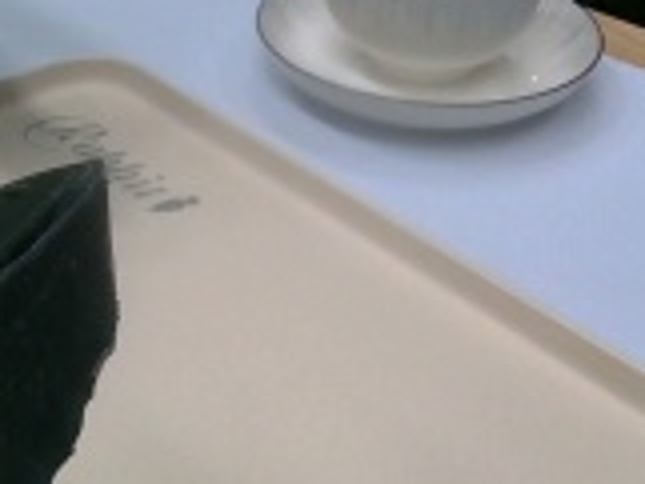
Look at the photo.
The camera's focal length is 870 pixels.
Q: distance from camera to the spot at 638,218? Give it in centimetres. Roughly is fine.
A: Looks like 37cm.
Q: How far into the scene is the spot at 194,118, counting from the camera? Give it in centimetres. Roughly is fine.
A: The camera is 41cm from the spot at 194,118.
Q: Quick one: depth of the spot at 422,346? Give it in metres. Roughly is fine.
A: I'd say 0.31m.
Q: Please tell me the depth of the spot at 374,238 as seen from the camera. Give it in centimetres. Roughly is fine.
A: 35cm, roughly.
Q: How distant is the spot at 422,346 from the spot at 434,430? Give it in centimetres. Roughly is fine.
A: I'd say 4cm.
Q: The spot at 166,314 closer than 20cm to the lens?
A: No.
